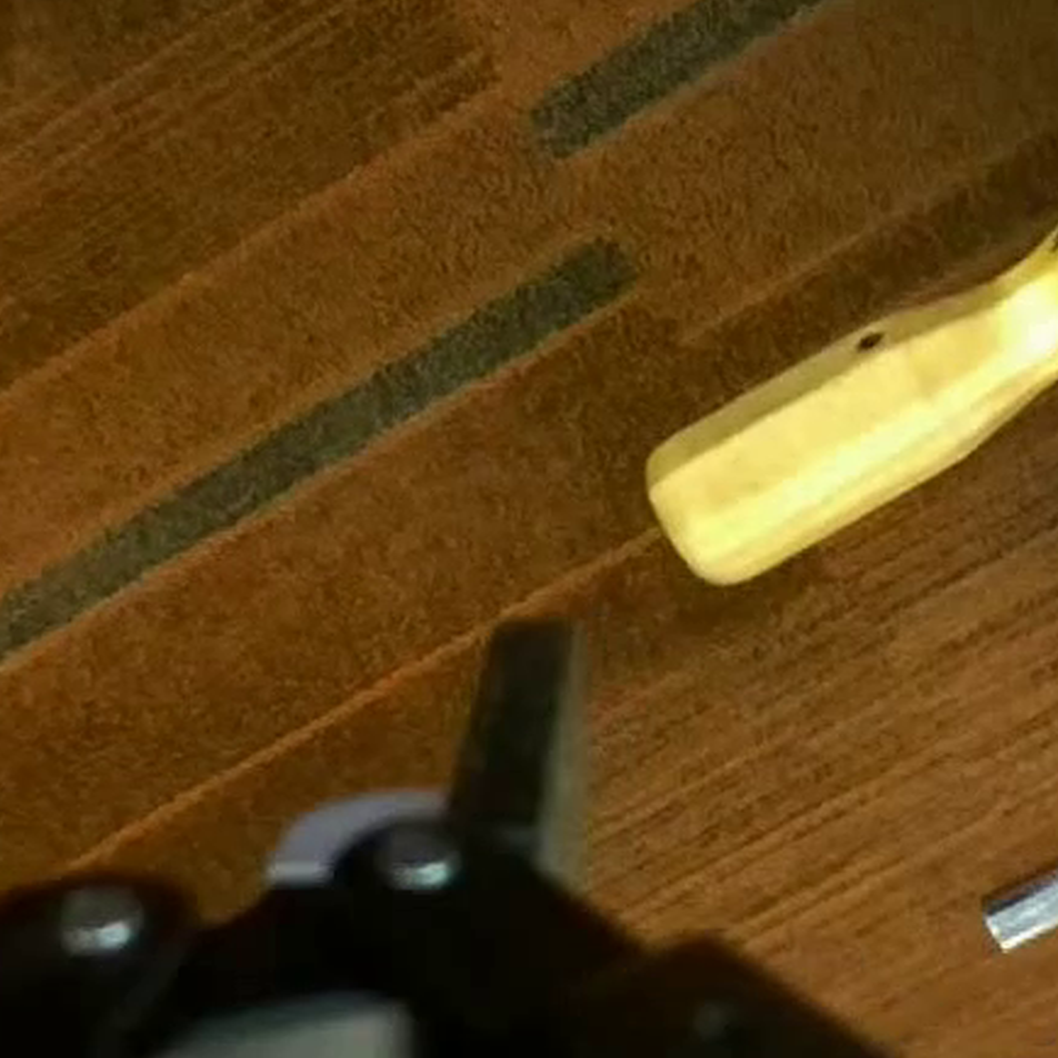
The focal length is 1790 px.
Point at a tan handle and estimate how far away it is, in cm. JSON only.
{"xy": [883, 410], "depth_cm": 39.0}
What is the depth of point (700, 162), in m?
1.189
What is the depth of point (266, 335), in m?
1.178
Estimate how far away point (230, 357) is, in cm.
118.0
